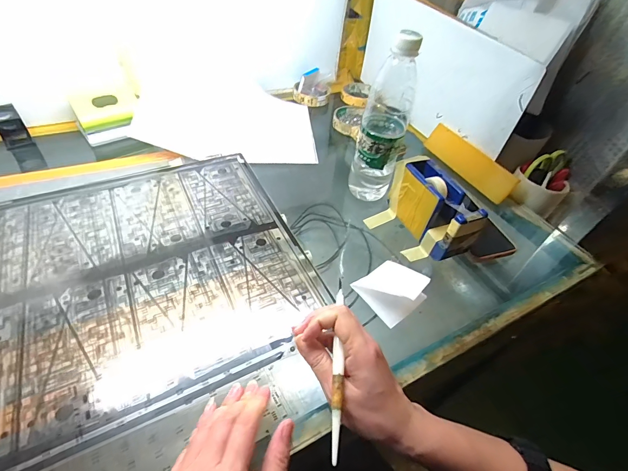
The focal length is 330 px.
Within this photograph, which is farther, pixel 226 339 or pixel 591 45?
pixel 591 45

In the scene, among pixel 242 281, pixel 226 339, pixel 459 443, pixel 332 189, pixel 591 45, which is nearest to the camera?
pixel 459 443

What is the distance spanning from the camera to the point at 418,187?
0.439 m

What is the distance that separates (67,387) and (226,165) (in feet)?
1.195

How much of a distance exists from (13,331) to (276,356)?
0.263 m

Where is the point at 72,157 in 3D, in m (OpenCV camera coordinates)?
(-0.450, -0.146, 0.615)

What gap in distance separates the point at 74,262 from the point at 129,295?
9.0 cm

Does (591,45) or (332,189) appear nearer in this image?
(591,45)

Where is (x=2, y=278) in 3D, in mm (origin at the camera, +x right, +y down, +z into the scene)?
(-347, 48, 369)

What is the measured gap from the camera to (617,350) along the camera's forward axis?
1168 millimetres

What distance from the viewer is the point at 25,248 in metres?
0.399

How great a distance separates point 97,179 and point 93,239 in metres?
0.136

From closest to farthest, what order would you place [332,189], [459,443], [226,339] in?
[459,443] < [226,339] < [332,189]

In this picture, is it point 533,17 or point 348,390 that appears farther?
point 533,17

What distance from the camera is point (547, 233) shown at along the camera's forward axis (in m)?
0.523

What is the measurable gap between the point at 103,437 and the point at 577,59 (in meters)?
0.787

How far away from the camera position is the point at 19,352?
315 millimetres

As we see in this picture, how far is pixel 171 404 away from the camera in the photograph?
0.297 meters

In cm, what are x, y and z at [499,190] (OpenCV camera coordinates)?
(29.6, -7.1, 52.8)

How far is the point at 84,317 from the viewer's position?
345 mm

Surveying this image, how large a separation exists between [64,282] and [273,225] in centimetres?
25.2

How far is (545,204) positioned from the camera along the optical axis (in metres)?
0.549

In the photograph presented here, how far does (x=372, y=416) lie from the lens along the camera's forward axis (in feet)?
0.862
